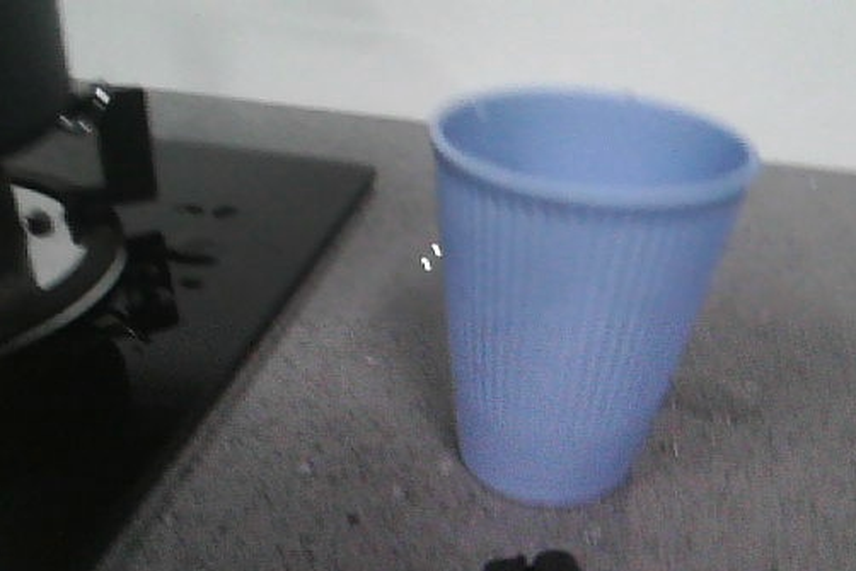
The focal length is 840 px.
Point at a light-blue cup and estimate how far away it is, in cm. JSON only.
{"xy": [590, 203], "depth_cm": 18.0}
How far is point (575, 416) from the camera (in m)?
0.225
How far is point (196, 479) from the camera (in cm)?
24.3
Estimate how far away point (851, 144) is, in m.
0.515
